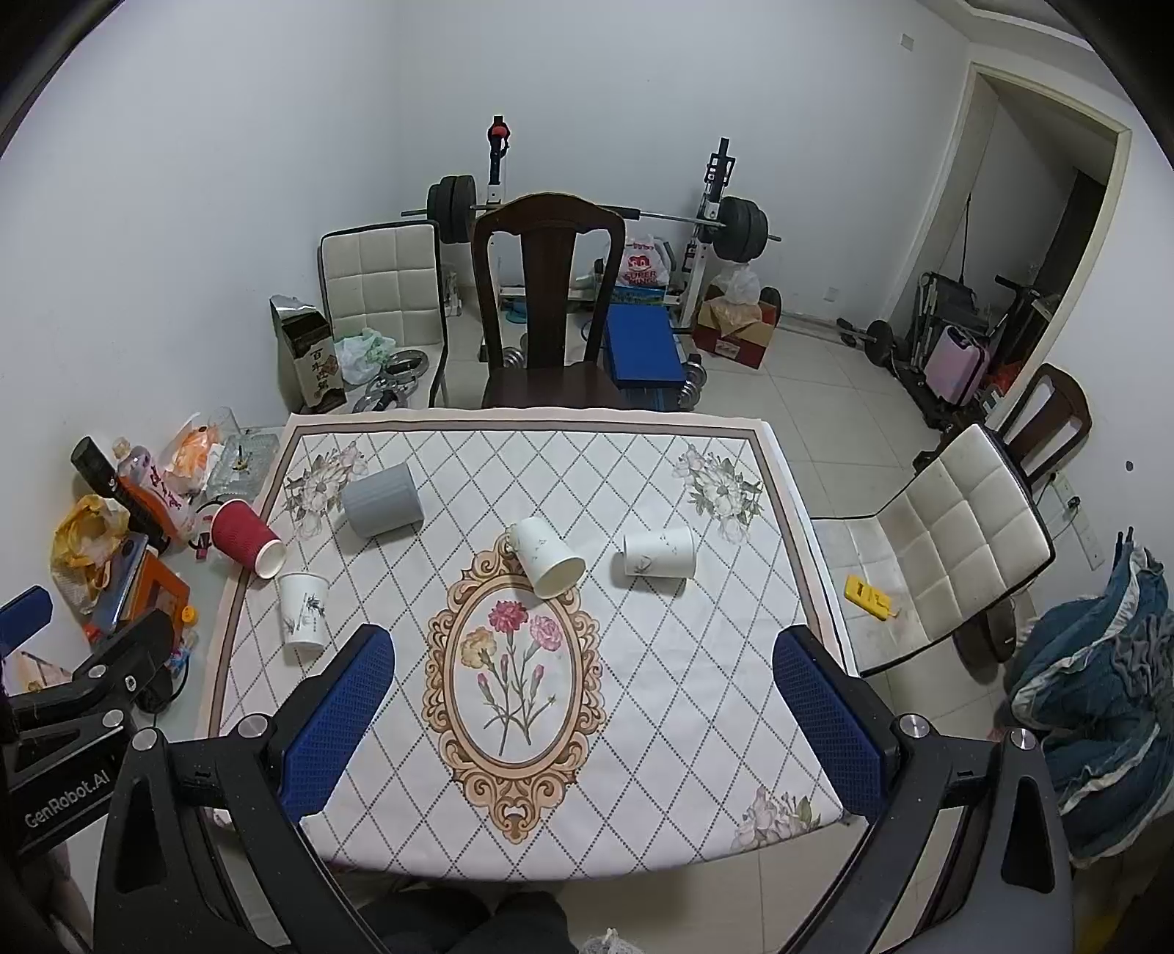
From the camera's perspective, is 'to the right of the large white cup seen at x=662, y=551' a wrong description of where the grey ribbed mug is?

yes

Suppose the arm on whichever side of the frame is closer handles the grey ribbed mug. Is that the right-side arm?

no

